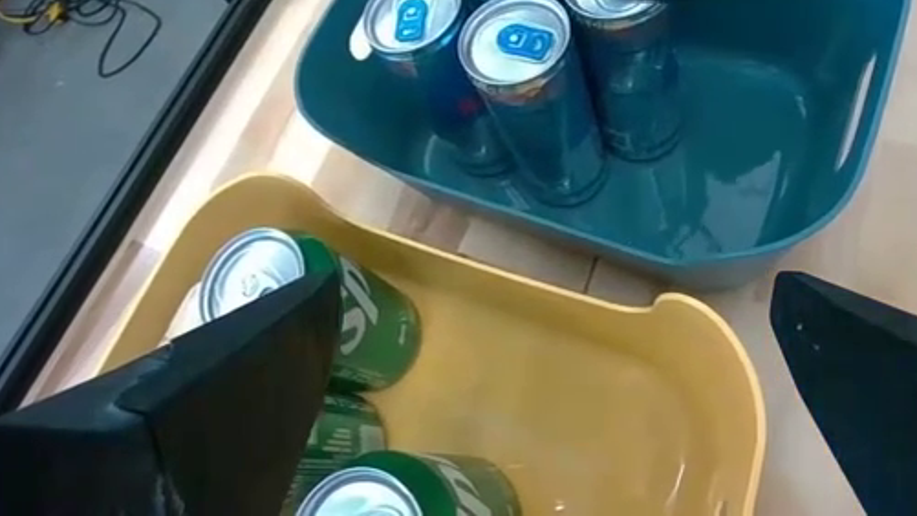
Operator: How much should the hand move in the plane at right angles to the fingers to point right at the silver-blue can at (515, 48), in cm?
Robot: Left by 0.7 centimetres; up by 2.6 centimetres
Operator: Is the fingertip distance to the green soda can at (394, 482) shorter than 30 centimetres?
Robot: Yes
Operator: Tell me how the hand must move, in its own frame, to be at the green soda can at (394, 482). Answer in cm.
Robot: Left by 5.0 centimetres; down by 11.4 centimetres; forward by 6.6 centimetres
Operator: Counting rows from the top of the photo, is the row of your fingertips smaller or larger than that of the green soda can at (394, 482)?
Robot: Smaller
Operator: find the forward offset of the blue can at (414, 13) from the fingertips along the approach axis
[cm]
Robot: 20.5 centimetres
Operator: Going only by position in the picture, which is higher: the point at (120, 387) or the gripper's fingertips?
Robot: The gripper's fingertips
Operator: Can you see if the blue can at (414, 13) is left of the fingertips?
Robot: Yes
